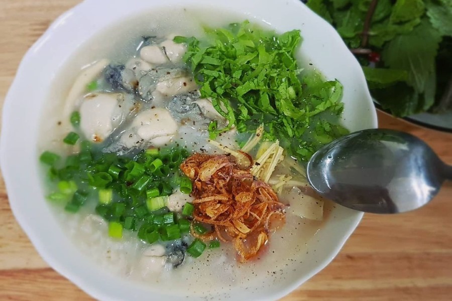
To grasp the crispy fried onion located at (232, 203), the gripper must open about 41 mm.
The width of the green garnish pile located at (264, 86) is 67 mm.
From the viewpoint of this photo, the green garnish pile located at (264, 86) is 240 mm away.
The distance from the camera to the crispy fried onion located at (232, 203) is 236 mm.
